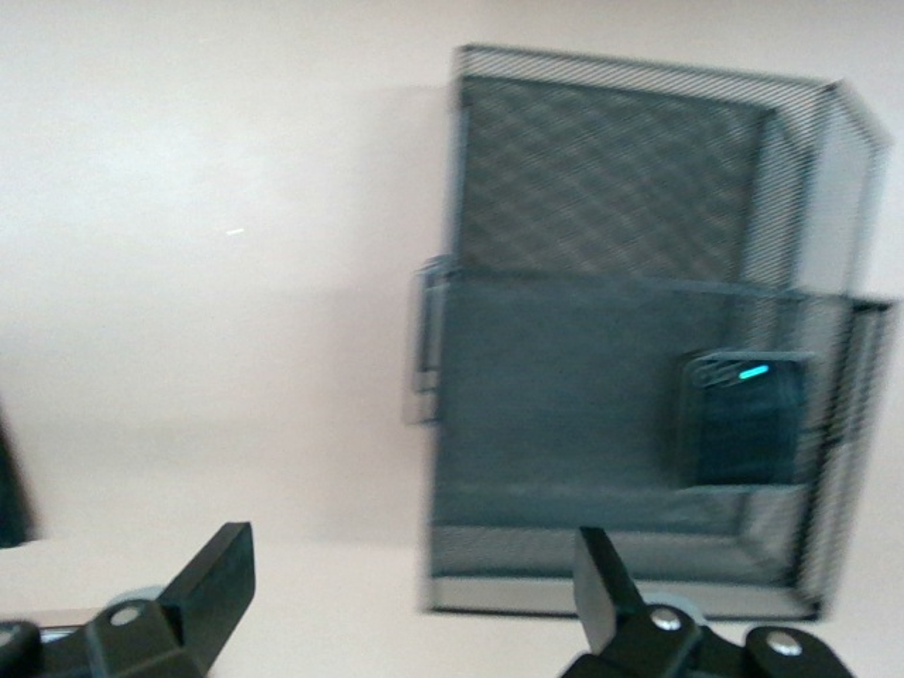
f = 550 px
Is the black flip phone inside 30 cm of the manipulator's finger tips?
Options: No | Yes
Yes
